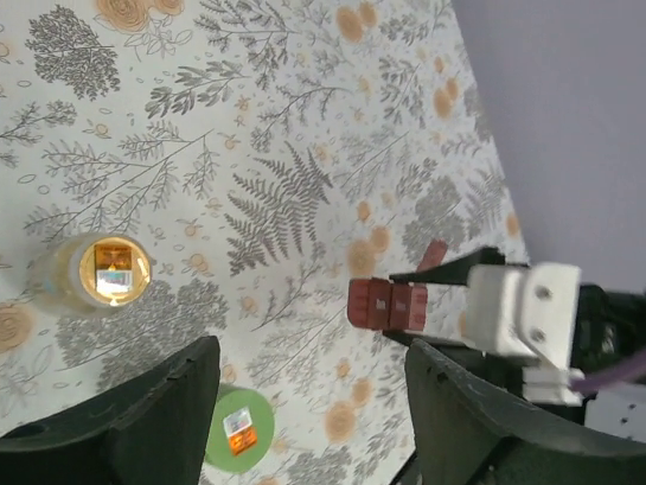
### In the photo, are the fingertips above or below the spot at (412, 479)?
Above.

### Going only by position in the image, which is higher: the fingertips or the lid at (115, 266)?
The lid at (115, 266).

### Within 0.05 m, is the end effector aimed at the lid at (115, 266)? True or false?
False.

